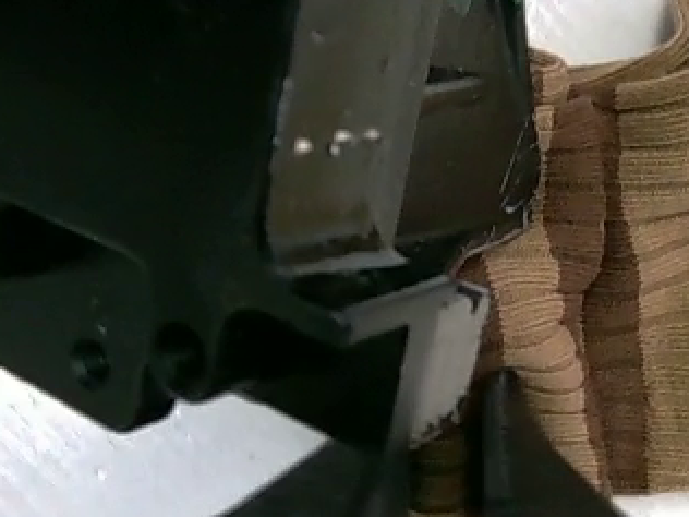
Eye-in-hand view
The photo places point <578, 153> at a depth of 0.150m.
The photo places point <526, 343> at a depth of 0.145m.
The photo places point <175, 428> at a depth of 0.160m.
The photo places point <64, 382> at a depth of 0.066m.
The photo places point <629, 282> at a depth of 0.152m.
